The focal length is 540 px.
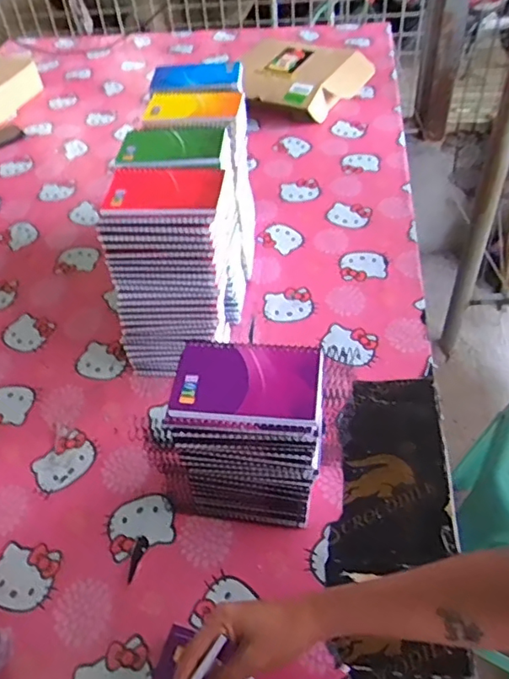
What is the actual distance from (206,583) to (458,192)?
79.30 inches

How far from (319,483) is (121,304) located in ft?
1.108

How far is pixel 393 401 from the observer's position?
0.755 m

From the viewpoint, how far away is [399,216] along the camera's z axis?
1045 millimetres

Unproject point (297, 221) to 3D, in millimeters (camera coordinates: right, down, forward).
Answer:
(82, -229, 1050)

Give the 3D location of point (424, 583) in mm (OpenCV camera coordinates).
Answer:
(151, 217, 483)

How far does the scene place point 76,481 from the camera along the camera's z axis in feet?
2.324

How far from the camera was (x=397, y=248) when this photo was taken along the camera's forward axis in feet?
3.237

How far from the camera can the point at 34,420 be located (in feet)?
2.540

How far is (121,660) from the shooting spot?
0.565 m

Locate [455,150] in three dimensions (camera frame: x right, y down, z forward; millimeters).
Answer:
(829, -780, 2242)

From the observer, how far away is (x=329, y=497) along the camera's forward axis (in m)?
0.665

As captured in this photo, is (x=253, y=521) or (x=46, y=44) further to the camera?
(x=46, y=44)

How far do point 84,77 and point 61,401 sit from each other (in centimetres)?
122.7

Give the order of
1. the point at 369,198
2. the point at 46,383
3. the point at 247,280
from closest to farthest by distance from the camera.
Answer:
the point at 46,383 → the point at 247,280 → the point at 369,198

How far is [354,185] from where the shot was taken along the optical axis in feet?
3.672

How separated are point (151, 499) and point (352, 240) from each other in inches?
23.45

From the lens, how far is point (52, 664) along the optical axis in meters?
0.565

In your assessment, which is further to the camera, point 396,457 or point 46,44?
point 46,44

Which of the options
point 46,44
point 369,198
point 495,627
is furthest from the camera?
point 46,44

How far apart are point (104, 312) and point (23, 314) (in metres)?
0.145

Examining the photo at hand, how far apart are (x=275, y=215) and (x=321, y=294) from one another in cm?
24.2

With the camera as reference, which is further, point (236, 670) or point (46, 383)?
point (46, 383)
